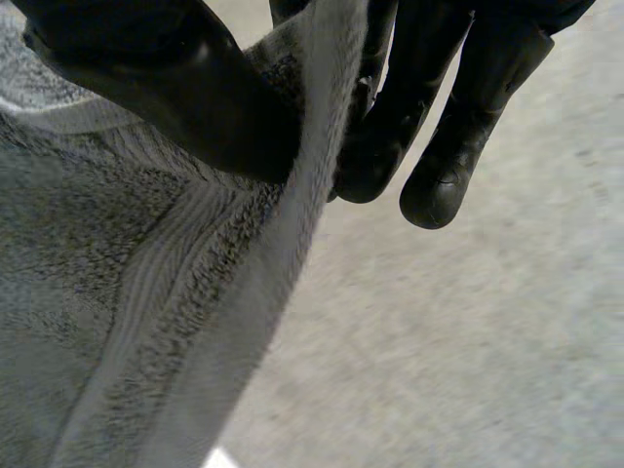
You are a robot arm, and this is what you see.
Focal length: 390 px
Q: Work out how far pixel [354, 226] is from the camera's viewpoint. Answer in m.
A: 0.710 m
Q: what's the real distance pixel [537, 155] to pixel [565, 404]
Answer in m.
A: 0.444 m
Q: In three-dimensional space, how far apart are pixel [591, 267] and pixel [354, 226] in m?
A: 0.429 m
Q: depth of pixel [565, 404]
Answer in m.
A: 0.663 m
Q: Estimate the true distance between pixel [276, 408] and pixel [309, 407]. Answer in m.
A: 0.060 m
